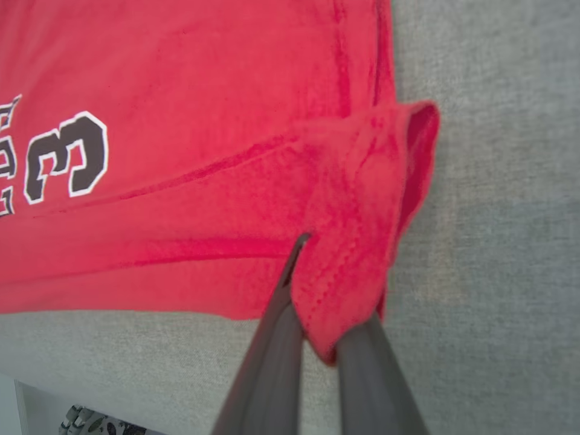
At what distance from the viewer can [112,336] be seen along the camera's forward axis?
169 mm

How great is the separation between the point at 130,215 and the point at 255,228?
6.3cm

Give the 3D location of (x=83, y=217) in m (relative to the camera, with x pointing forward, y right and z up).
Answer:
(0.150, -0.101, 0.000)

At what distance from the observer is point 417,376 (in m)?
0.099

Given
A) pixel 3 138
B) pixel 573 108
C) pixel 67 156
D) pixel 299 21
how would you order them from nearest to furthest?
pixel 573 108 < pixel 299 21 < pixel 67 156 < pixel 3 138

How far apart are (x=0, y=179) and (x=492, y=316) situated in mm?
278

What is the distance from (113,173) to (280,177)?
0.088 metres

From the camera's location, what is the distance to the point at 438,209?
0.091 meters

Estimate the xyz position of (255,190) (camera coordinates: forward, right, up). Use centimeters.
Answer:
(11.1, -1.2, 1.0)

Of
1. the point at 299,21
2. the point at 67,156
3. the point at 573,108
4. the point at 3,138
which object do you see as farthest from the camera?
the point at 3,138

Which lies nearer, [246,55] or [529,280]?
[529,280]

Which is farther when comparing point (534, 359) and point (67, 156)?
point (67, 156)

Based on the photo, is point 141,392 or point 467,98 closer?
point 467,98

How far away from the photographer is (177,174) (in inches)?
4.99

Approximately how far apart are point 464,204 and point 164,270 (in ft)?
0.405

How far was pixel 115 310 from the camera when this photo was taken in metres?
0.163

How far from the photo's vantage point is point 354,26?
95 millimetres

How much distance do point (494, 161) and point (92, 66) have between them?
0.183m

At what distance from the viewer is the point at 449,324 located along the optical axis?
9.3 centimetres

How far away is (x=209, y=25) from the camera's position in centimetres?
12.0

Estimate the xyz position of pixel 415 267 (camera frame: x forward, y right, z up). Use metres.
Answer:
(0.095, 0.042, -0.016)

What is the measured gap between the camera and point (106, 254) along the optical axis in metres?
0.151

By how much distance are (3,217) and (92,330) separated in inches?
3.56
